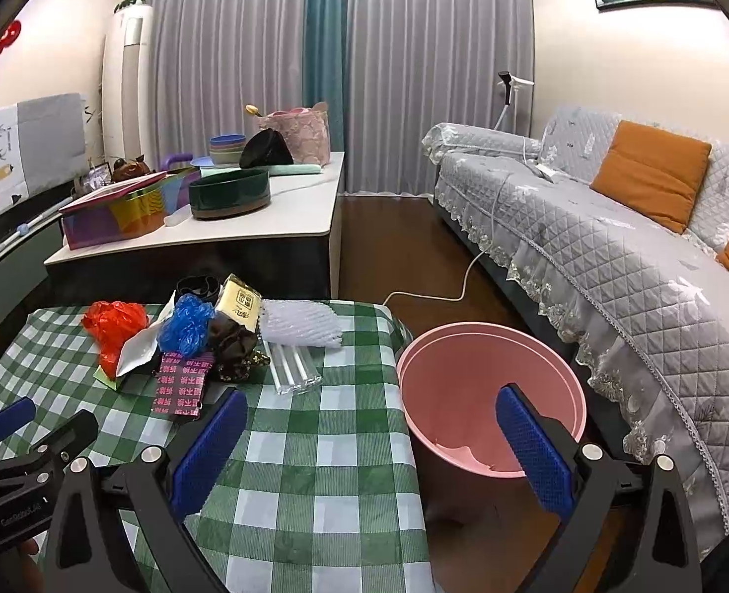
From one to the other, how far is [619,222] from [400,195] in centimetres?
187.8

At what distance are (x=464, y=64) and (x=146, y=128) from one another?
7.507ft

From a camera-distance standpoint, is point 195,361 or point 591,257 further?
point 591,257

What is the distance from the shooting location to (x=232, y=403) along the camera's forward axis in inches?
3.59

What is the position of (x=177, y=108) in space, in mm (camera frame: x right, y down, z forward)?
(-1430, -1442, 1673)

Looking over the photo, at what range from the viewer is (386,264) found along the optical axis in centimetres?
122.1

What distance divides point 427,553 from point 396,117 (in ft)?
7.598

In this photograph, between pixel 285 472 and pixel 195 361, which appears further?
pixel 195 361

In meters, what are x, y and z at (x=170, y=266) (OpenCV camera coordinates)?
(-0.278, -0.045, 0.372)

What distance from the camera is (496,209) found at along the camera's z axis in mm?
928

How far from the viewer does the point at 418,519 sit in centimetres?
17.5

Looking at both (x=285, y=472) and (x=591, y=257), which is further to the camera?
(x=591, y=257)

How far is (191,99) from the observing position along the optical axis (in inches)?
65.81

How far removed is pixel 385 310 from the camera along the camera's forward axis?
423 mm

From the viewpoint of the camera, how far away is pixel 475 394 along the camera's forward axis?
1.525ft

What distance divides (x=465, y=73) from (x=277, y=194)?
2053mm

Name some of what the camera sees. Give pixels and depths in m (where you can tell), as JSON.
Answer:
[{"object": "red bag", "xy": [116, 328], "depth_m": 0.261}, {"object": "pink bin", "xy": [471, 392], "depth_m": 0.466}, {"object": "grey quilted sofa", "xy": [619, 278], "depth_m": 0.418}, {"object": "white cable", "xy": [443, 298]}]

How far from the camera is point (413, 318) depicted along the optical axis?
0.905 meters
